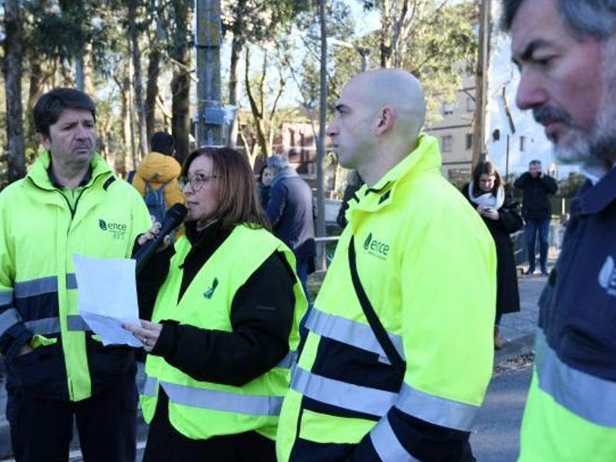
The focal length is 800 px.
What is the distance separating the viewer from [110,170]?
136 inches

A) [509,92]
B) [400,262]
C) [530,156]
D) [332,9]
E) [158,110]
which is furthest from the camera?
[530,156]

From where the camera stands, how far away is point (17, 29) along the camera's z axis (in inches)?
686

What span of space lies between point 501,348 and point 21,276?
5.91 m

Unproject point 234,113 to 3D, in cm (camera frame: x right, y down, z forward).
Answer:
(-82, -131, 893)

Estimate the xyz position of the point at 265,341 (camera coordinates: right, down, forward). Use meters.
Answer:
(-0.15, 0.38, 2.76)

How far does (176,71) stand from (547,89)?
73.0 feet

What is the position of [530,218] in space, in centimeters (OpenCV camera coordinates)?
(364, -21, 1325)

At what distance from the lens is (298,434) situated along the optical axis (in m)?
2.28

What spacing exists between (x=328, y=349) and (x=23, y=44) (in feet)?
70.0

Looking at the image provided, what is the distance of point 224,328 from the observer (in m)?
2.80

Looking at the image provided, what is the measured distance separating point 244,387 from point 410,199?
1025 mm

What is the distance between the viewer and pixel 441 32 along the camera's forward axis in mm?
29251

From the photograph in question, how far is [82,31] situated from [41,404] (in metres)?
17.5

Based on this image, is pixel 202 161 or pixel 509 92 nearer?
pixel 202 161

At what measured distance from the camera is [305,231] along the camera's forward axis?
8375 millimetres

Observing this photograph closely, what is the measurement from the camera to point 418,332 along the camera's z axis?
6.68ft

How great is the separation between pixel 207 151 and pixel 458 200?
1.26 meters

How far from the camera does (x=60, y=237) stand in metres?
3.23

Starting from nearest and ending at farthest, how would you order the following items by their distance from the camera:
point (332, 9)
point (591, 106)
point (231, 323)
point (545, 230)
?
point (591, 106), point (231, 323), point (545, 230), point (332, 9)

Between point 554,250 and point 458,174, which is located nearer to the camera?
point 554,250

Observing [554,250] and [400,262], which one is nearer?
[400,262]

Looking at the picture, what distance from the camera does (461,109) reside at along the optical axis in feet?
204
